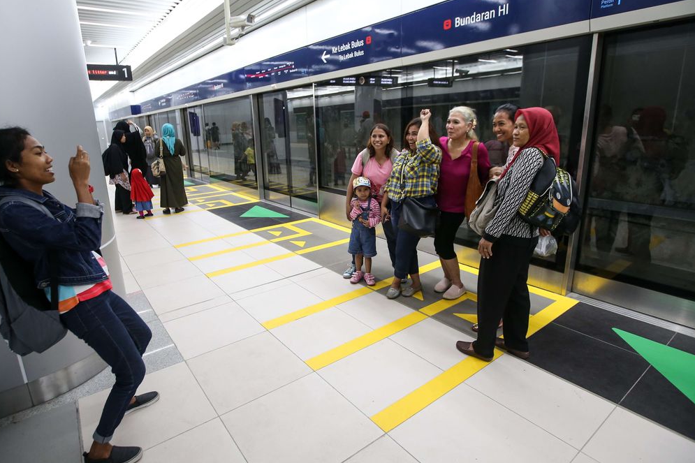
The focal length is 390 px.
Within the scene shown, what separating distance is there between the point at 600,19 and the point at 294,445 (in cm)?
387

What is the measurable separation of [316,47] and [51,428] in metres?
5.97

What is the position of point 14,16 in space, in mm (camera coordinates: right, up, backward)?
(-1957, 1264, -2085)

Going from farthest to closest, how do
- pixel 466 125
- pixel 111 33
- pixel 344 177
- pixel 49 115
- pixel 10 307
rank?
pixel 111 33
pixel 344 177
pixel 466 125
pixel 49 115
pixel 10 307

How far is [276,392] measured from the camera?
2.53m

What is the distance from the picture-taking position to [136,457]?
1999 millimetres

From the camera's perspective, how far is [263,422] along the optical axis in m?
2.28

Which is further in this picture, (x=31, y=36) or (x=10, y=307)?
(x=31, y=36)

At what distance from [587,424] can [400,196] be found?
2.03 meters

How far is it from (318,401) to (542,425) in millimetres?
1290

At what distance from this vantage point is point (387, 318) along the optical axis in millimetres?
3487

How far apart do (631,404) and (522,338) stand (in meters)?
0.68

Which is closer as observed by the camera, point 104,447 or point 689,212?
point 104,447

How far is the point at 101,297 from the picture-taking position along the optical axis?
1806mm

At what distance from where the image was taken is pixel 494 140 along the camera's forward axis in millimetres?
4280

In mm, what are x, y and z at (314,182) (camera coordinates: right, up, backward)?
(-650, 951, -7414)

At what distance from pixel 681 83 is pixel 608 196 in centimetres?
101

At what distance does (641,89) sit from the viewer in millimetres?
3312

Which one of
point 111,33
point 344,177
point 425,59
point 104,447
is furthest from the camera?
point 111,33

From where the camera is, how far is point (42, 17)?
2.23 m

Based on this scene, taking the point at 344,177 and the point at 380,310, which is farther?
the point at 344,177

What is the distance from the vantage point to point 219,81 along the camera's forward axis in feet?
30.7

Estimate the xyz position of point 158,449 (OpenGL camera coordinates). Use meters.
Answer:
(-1.03, -1.19, -2.08)
